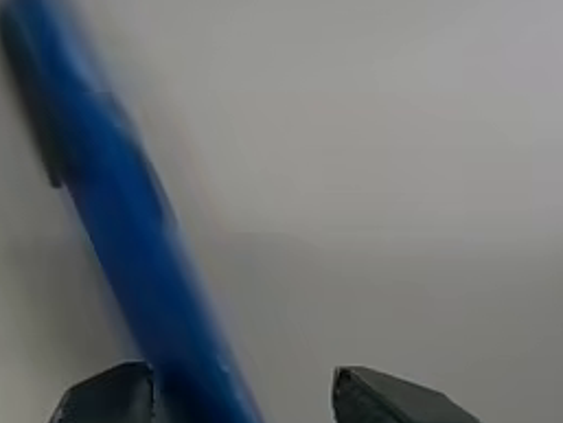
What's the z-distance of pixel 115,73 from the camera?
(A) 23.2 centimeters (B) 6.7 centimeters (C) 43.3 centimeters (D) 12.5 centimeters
D
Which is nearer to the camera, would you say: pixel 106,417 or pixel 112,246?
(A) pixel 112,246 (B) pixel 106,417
B
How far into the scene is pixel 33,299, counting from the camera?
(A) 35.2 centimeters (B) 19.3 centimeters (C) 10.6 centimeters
C
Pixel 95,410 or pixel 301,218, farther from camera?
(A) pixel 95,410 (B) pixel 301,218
B
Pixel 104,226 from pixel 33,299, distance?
1.3 centimeters
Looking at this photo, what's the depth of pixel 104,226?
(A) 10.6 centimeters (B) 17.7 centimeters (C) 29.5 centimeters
A
